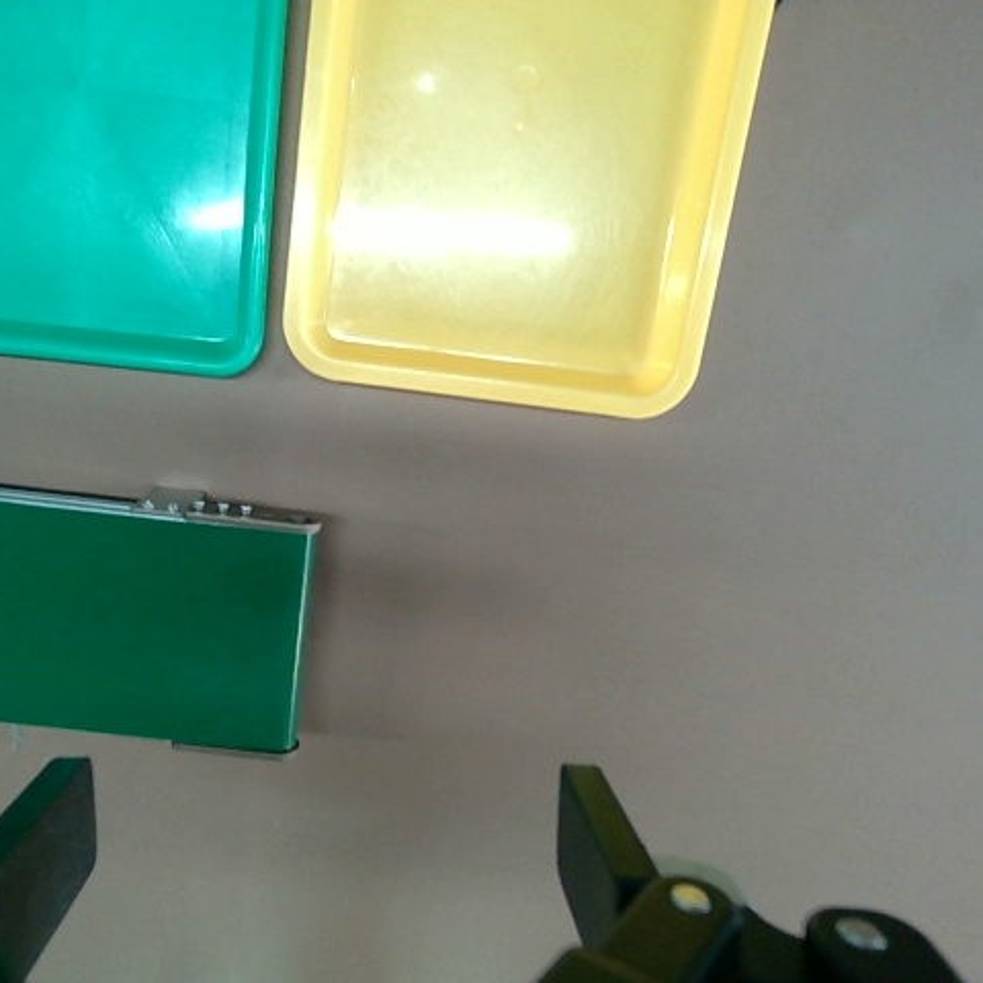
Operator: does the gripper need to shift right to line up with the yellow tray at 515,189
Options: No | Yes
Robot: Yes
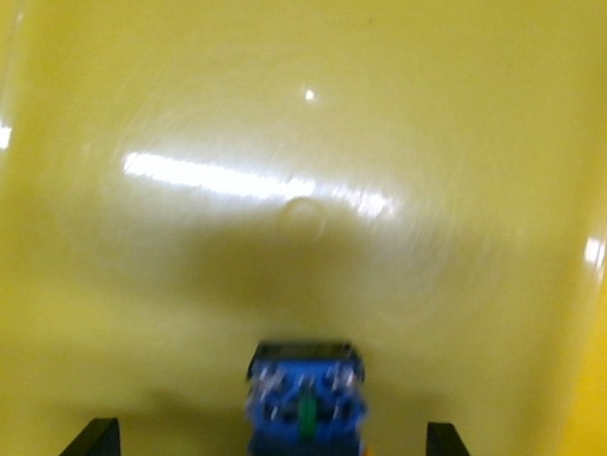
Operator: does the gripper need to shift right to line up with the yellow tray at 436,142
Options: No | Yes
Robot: Yes
